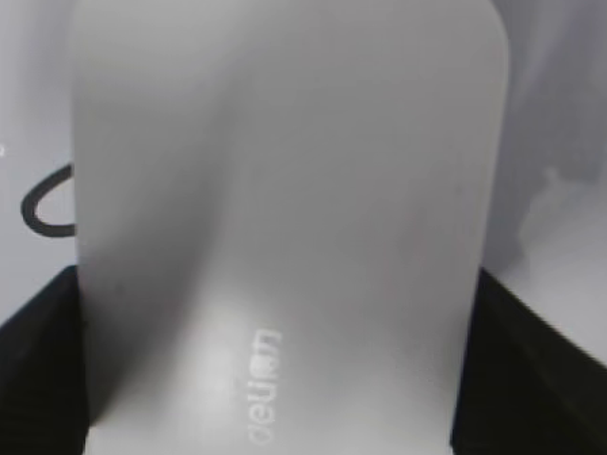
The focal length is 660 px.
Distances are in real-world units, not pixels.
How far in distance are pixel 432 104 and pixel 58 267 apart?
0.328 feet

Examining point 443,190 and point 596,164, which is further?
point 596,164

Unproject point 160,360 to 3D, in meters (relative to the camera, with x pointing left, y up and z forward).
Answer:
(0.023, -0.022, 0.110)

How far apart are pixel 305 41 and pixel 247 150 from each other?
0.02 metres

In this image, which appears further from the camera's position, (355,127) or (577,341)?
(577,341)

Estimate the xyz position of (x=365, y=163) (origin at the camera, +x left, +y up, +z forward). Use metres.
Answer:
(-0.009, 0.009, 0.096)

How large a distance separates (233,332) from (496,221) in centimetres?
5.8

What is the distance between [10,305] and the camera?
161mm

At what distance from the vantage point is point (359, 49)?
0.297 feet

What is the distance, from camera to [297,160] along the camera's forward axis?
9.7 centimetres

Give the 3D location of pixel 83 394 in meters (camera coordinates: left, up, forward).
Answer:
(0.035, -0.026, 0.107)

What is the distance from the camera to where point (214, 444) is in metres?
0.12

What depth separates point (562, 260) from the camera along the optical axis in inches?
5.32

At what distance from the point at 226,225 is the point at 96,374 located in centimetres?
3.3

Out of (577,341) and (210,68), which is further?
(577,341)

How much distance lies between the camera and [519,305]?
103 mm

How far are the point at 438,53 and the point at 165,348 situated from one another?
6.2 cm

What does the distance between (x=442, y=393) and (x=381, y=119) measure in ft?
0.15

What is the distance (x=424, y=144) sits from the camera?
0.10 meters

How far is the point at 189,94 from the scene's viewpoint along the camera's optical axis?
94 millimetres

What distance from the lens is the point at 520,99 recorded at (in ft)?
0.40
